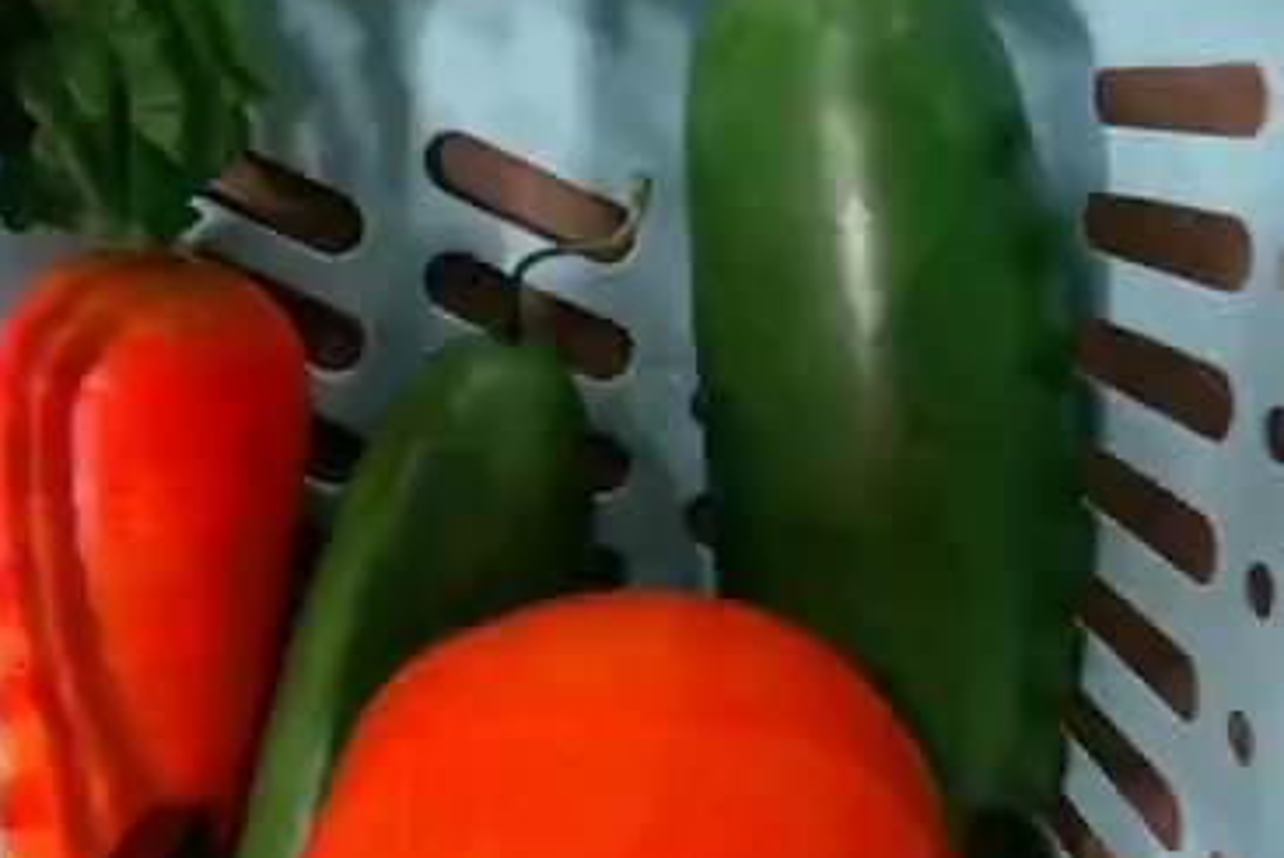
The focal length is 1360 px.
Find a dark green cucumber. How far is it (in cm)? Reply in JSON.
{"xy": [883, 260], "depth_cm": 16.7}
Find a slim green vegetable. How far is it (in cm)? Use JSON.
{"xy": [463, 523], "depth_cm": 17.7}
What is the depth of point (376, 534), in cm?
17.6
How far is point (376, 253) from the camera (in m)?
0.201
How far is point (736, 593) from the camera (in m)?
0.185
